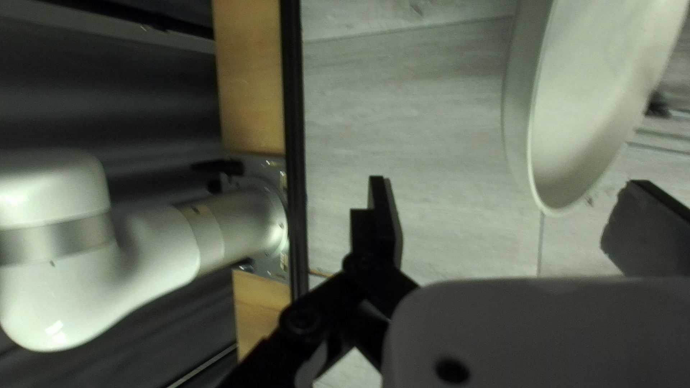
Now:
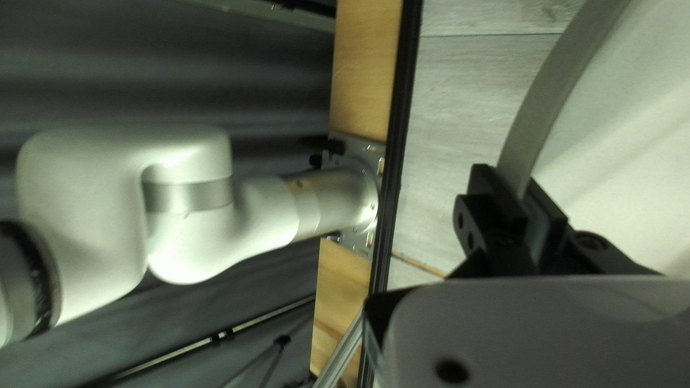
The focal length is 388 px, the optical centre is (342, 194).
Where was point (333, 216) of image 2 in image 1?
[239, 241]
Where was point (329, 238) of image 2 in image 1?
[241, 268]
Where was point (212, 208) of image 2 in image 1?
[87, 250]
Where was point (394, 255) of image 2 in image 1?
[311, 273]
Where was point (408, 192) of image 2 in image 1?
[315, 202]
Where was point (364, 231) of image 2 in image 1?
[277, 252]
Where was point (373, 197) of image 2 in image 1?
[280, 214]
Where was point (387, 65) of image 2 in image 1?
[273, 76]
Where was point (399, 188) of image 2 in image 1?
[306, 200]
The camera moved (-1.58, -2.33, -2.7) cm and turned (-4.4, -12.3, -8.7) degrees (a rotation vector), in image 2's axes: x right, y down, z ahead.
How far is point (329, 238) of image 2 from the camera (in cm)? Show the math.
In image 1: (241, 268)
Lens distortion: small
With the camera's turn undone = (241, 268) rotated by (4.4, 12.3, 8.7) degrees = (320, 226)
Parallax in y = 226 - 238 = -12 px
Pixels from centre = 226 - 194 = 32 px
Depth = (focal length · move down - pixels from centre · move ahead) / parallax = (388 · (-2.33) - 32 · (-2.7)) / (-12) = (-904.04 - (-86.4)) / (-12) = -817.64 / (-12) = 68.1 cm
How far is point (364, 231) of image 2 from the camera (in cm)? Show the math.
In image 1: (277, 252)
Lens distortion: small
With the camera's turn undone = (277, 252) rotated by (4.4, 12.3, 8.7) degrees = (355, 217)
Parallax in y = 217 - 231 = -14 px
Pixels from centre = 217 - 194 = 23 px
Depth = (focal length · move down - pixels from centre · move ahead) / parallax = (388 · (-2.33) - 23 · (-2.7)) / (-14) = (-904.04 - (-62.1)) / (-14) = -841.94 / (-14) = 60.1 cm
